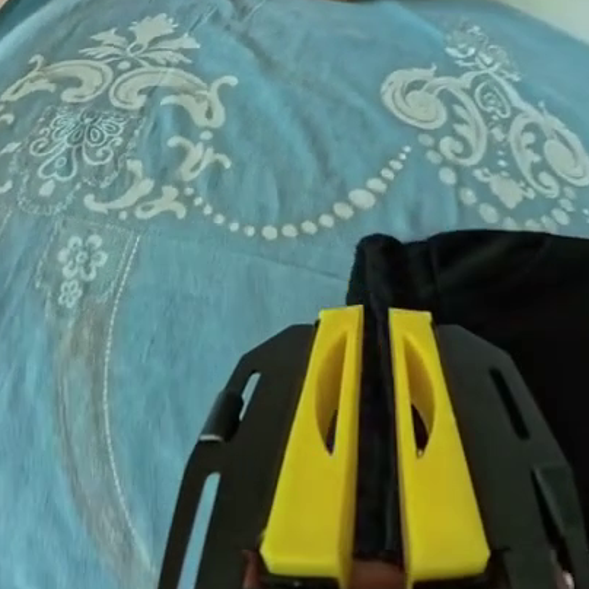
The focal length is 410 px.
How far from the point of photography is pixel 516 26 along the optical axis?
0.53 m

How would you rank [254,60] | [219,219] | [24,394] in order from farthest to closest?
[254,60] > [219,219] > [24,394]

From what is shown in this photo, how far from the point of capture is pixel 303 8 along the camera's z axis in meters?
0.48

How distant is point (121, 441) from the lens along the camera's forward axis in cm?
25.3

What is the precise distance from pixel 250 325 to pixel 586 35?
2.626 feet

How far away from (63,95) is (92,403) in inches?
13.19

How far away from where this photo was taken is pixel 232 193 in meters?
0.34

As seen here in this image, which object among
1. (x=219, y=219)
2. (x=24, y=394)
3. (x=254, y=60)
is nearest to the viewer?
(x=24, y=394)

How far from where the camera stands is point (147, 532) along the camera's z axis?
22.8 cm

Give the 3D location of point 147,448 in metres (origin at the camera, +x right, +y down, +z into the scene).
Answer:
(-0.099, 0.098, 0.253)

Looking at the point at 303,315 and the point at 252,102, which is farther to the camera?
the point at 252,102

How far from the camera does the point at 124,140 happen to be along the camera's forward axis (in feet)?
1.20

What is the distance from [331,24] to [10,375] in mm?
517

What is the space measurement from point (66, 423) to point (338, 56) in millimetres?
457

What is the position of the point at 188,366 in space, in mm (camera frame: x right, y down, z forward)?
(-74, 48, 279)

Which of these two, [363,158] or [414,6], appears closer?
[363,158]

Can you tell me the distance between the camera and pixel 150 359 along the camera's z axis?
279 millimetres

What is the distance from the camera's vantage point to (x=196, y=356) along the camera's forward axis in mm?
283

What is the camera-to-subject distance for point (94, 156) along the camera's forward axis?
35.5cm

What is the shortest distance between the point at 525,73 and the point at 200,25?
43.9 centimetres

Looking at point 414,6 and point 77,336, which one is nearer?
point 77,336

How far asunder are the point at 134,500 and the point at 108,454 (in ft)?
0.12

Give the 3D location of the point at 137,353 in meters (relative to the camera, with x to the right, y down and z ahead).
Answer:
(-0.112, 0.039, 0.281)
